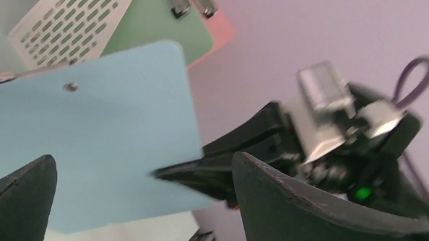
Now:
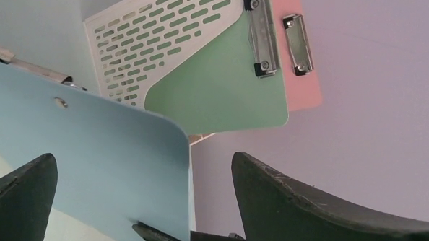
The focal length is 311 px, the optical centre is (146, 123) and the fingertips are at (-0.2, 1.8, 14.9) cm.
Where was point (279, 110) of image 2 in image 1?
[204, 38]
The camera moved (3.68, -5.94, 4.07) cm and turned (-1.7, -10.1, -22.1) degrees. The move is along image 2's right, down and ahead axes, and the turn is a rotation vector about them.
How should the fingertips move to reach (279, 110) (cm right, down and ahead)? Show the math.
In image 1: (204, 38)
Lens distortion: small
Without the rotation = (204, 38) rotated by (1.7, 10.1, 22.1) degrees = (295, 64)
Parallax in y = 64 - 110 = -46 px
Pixels from centre = 64 - 123 = -59 px
Depth = (focal length · move down - pixels from centre · move ahead) / parallax = (311 · (-5.94) - (-59) · 4.07) / (-46) = (-1847.34 - (-240.13)) / (-46) = -1607.21 / (-46) = 34.9 cm
Right of the camera = (x - centre x) · depth / focal length = (279 - 146) · 34.9 / 311 = 14.9 cm
Down from the camera = (y - centre y) · depth / focal length = (110 - 123) · 34.9 / 311 = -1.5 cm
From the fingertips = (right, down, depth) - fingertips = (14.9, -1.5, 34.9) - (-0.2, 1.8, 14.9) = (15.1, -3.3, 20.0) cm
Would the fingertips close on that exact spot? no
